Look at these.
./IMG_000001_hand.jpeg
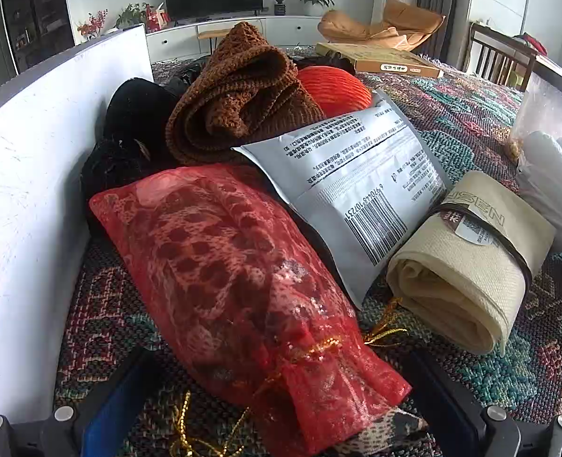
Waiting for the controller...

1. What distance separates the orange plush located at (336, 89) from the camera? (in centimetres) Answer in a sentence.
The distance between the camera and the orange plush located at (336, 89) comes out to 18.9 cm.
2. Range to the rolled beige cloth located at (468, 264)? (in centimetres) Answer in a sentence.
Along the camera's viewing axis, the rolled beige cloth located at (468, 264) is 9.9 cm out.
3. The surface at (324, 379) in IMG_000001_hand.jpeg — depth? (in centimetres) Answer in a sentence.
The surface at (324, 379) in IMG_000001_hand.jpeg is at a depth of 5.9 cm.
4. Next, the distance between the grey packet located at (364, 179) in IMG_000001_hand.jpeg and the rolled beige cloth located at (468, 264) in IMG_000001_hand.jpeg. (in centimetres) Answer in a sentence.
The estimated distance from the rolled beige cloth located at (468, 264) in IMG_000001_hand.jpeg to the grey packet located at (364, 179) in IMG_000001_hand.jpeg is 6.1 cm.
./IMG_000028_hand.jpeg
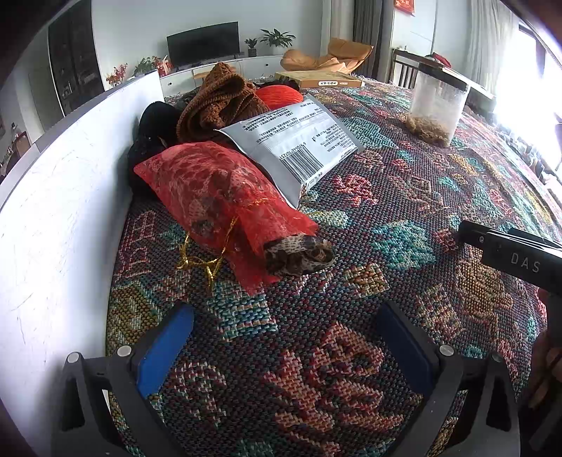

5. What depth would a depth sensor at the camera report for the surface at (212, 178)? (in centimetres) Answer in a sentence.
The range from the camera to the surface at (212, 178) is 9.7 cm.
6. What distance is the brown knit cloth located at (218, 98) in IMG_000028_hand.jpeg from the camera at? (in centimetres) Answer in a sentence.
The depth at the brown knit cloth located at (218, 98) in IMG_000028_hand.jpeg is 16.0 cm.
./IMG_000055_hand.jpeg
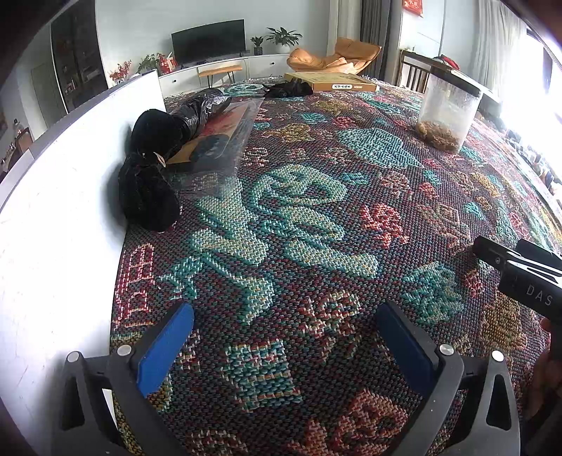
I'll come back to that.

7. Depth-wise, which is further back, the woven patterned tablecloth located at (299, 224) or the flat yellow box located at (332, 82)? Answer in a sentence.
Of the woven patterned tablecloth located at (299, 224) and the flat yellow box located at (332, 82), the more remote from the camera is the flat yellow box.
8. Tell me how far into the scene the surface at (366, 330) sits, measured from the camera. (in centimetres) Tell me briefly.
The surface at (366, 330) sits 10.4 cm from the camera.
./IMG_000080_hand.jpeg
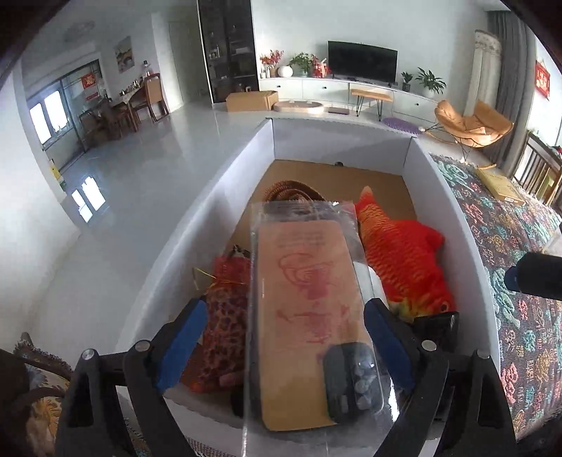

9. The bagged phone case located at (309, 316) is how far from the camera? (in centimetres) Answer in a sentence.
The bagged phone case located at (309, 316) sits 13.5 cm from the camera.
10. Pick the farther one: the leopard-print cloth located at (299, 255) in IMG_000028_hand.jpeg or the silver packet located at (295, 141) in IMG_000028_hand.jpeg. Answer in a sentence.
Between the silver packet located at (295, 141) in IMG_000028_hand.jpeg and the leopard-print cloth located at (299, 255) in IMG_000028_hand.jpeg, the one that lies farther from the camera is the silver packet.
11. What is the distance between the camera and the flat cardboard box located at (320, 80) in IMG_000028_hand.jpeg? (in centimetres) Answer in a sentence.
The flat cardboard box located at (320, 80) in IMG_000028_hand.jpeg sits 37.5 cm from the camera.
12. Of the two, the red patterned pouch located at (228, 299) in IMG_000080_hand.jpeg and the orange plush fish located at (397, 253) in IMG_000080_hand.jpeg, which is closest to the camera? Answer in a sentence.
Between the red patterned pouch located at (228, 299) in IMG_000080_hand.jpeg and the orange plush fish located at (397, 253) in IMG_000080_hand.jpeg, the one more in the foreground is the red patterned pouch.
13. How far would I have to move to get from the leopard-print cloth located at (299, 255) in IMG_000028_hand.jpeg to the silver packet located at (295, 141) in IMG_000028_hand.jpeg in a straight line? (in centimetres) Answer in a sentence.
The 3D distance between the leopard-print cloth located at (299, 255) in IMG_000028_hand.jpeg and the silver packet located at (295, 141) in IMG_000028_hand.jpeg comes to 11.0 cm.
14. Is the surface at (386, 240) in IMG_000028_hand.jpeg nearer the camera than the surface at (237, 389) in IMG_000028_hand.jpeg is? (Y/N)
N
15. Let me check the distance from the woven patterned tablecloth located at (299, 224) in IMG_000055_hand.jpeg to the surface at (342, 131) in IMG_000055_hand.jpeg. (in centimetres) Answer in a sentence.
The distance from the woven patterned tablecloth located at (299, 224) in IMG_000055_hand.jpeg to the surface at (342, 131) in IMG_000055_hand.jpeg is 16.5 cm.
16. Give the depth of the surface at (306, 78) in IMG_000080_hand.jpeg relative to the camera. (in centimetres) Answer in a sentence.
The photo places the surface at (306, 78) in IMG_000080_hand.jpeg at a depth of 214.2 cm.
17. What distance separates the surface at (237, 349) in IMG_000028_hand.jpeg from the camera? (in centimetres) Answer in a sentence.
The photo places the surface at (237, 349) in IMG_000028_hand.jpeg at a depth of 9.8 cm.
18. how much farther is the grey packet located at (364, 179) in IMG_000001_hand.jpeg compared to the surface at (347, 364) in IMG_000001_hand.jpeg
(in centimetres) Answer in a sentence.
The grey packet located at (364, 179) in IMG_000001_hand.jpeg is farther from the camera than the surface at (347, 364) in IMG_000001_hand.jpeg by 7.0 cm.
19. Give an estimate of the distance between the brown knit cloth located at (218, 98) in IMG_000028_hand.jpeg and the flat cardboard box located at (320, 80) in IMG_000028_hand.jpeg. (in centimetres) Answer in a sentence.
A string stretched from the brown knit cloth located at (218, 98) in IMG_000028_hand.jpeg to the flat cardboard box located at (320, 80) in IMG_000028_hand.jpeg would measure 34.0 cm.
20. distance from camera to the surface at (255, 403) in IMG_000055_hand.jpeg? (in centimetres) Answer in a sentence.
The surface at (255, 403) in IMG_000055_hand.jpeg appears at a camera distance of 8.2 cm.
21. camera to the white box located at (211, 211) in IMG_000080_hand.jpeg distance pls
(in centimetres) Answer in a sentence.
The distance from the camera to the white box located at (211, 211) in IMG_000080_hand.jpeg is 24.7 cm.
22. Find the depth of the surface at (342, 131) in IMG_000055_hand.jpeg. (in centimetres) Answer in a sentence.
The camera sees the surface at (342, 131) in IMG_000055_hand.jpeg at a depth of 23.6 cm.
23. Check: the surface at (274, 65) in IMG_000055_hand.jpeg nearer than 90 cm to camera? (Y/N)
N
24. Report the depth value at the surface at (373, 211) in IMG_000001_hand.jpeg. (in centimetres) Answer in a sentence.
The camera sees the surface at (373, 211) in IMG_000001_hand.jpeg at a depth of 13.0 cm.
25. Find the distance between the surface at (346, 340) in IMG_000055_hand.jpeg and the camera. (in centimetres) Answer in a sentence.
The distance from the camera to the surface at (346, 340) in IMG_000055_hand.jpeg is 10.1 cm.
